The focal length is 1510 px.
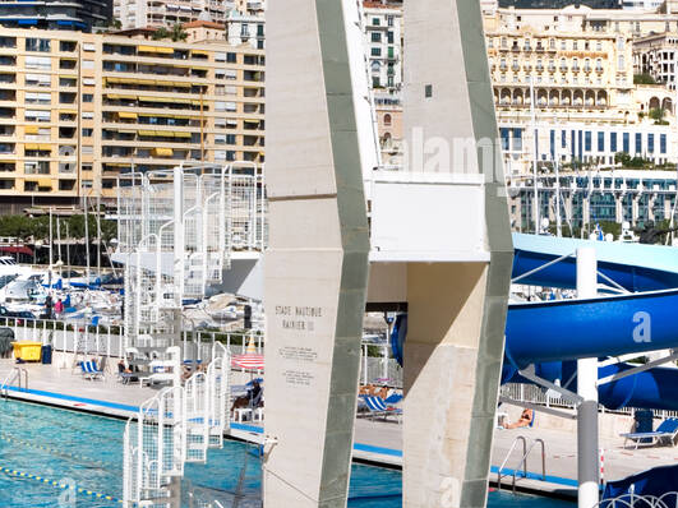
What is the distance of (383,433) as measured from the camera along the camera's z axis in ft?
116

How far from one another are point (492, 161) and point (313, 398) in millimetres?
3402

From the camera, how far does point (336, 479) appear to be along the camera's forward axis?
16164 mm

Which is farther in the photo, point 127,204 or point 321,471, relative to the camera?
point 127,204

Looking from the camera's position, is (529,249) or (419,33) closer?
(419,33)

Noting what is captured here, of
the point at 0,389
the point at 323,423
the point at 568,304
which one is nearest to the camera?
the point at 323,423

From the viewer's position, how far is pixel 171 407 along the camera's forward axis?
1864 centimetres

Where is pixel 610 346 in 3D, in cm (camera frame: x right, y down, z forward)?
(348, 119, 1918)

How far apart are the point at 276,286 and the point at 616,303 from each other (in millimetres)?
4771

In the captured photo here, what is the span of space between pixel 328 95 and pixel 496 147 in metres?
2.31

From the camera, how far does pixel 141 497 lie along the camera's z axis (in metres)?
18.2

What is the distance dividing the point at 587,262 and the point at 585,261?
0.16ft

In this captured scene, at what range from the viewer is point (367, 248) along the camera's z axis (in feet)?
51.2

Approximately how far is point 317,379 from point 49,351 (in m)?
42.1

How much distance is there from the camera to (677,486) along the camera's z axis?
20.1m

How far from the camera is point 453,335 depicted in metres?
17.6

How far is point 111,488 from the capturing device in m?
30.6

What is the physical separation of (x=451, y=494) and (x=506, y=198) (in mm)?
3526

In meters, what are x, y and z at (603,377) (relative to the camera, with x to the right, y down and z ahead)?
(4.27, 1.99, 24.23)

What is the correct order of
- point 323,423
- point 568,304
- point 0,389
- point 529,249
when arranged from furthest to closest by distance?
point 0,389 → point 529,249 → point 568,304 → point 323,423

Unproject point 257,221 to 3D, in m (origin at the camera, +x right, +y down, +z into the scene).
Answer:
(-1.09, -0.44, 20.37)

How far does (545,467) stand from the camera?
2931 centimetres

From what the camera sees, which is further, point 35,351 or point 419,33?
point 35,351
